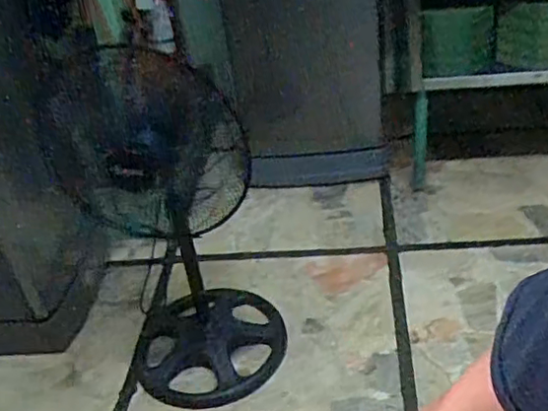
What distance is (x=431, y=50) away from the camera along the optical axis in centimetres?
181.6

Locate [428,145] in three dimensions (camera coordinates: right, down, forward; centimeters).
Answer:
(54.0, -21.1, 216.5)

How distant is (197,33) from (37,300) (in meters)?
1.171

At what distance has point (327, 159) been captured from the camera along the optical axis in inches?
84.64

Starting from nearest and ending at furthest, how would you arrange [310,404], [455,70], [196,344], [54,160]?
[54,160] → [310,404] → [196,344] → [455,70]

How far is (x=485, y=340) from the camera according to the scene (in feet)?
5.233

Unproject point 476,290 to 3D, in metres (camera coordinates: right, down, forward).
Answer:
(0.568, 0.238, 1.718)

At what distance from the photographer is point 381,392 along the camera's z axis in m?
1.520

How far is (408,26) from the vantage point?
192.3cm

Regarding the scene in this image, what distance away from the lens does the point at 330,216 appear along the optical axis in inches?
82.02

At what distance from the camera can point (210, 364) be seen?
1.654 m

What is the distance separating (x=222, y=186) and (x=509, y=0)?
1.069 m

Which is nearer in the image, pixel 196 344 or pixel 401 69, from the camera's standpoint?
pixel 196 344

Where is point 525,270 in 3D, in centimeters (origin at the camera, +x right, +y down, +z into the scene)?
(73.8, 19.0, 178.7)

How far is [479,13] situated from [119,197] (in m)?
1.171

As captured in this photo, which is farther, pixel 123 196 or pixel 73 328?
pixel 73 328

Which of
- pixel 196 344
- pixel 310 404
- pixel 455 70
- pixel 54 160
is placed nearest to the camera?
pixel 54 160

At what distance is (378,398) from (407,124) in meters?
1.007

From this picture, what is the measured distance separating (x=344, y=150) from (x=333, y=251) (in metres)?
0.389

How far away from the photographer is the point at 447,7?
1.814 meters

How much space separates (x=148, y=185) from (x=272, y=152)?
0.864 metres

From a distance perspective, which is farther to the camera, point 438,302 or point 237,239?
point 237,239

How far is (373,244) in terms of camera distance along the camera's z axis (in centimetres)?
198.8
